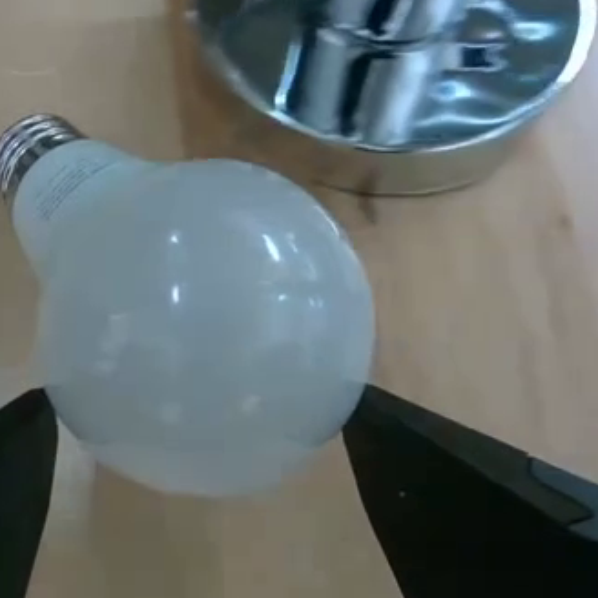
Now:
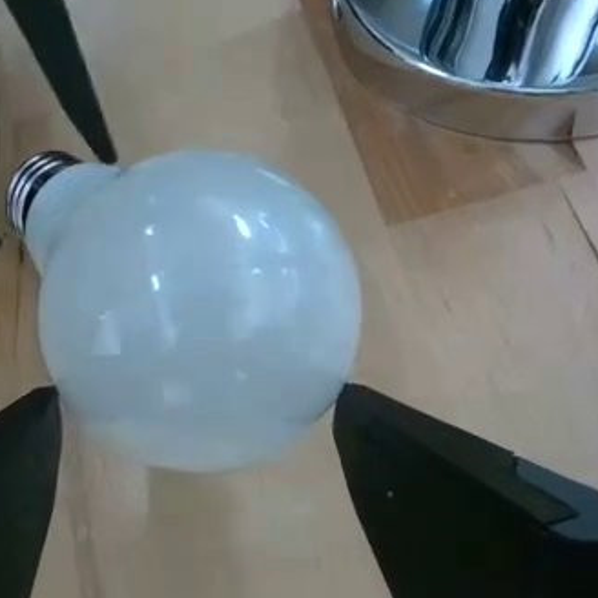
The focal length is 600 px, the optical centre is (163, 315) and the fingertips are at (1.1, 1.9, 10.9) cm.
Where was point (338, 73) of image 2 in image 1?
[185, 87]
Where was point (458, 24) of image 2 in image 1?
[299, 69]
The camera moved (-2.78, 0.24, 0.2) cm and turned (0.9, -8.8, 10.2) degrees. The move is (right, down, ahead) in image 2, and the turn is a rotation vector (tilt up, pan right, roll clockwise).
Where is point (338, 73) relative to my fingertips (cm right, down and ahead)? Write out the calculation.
In image 1: (185, 87)
Lens distortion: small
Without the rotation = (185, 87) rotated by (-0.9, 8.8, -10.2) degrees = (237, 86)
Shift in x = 237 − 338 = -101 px
Pixels from centre = 237 − 163 = 74 px
Depth = (focal length × move right − pixels from centre × move ahead) ÷ shift = (600 × (-2.78) − 74 × 0.2) ÷ (-101) = (-1668 − 14.8) ÷ (-101) = -1682.8 ÷ (-101) = 16.7 cm
Right of the camera = (x − centre x) × depth ÷ focal length = (338 − 163) × 16.7 ÷ 600 = 4.9 cm
Down from the camera = (y − centre y) × depth ÷ focal length = (73 − 315) × 16.7 ÷ 600 = -6.7 cm
Offset = (right, down, depth) − fingertips = (4.9, -6.7, 16.7) − (1.1, 1.9, 10.9) = (3.8, -8.6, 5.8) cm
Between the fingers? no
